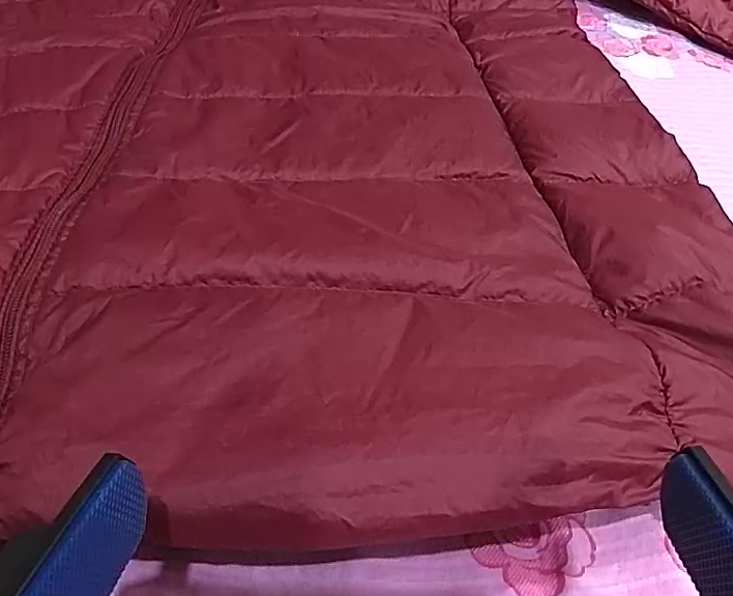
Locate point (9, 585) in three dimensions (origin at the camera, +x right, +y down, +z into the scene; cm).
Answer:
(-4.7, 3.7, 6.9)

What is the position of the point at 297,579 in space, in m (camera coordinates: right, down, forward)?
(-0.017, 0.067, 0.144)

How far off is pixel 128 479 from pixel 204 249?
0.290 feet

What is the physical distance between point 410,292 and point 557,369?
44mm

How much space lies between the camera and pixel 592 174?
0.733 ft

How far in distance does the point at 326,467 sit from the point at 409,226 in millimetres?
88

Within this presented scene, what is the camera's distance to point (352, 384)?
147mm

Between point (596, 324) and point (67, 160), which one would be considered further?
point (67, 160)

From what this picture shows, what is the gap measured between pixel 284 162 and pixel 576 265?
0.344 feet

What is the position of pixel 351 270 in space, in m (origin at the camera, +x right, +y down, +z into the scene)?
(-0.004, -0.008, 0.177)

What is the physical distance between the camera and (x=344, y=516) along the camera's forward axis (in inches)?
4.99

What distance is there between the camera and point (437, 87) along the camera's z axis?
0.862 ft

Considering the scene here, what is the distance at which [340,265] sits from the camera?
178 millimetres

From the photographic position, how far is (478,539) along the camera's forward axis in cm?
15.2

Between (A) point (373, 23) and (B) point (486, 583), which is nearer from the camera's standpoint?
(B) point (486, 583)

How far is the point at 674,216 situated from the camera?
20.5 centimetres

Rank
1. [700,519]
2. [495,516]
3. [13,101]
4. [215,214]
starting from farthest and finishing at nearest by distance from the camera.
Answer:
[13,101] → [215,214] → [495,516] → [700,519]

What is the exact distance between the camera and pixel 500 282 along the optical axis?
0.18 metres

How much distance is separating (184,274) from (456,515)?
9.5cm

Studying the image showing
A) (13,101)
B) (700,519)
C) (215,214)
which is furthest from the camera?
(13,101)

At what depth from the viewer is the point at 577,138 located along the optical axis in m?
0.24

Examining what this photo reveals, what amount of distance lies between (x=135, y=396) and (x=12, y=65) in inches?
9.49

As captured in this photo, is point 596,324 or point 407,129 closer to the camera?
point 596,324
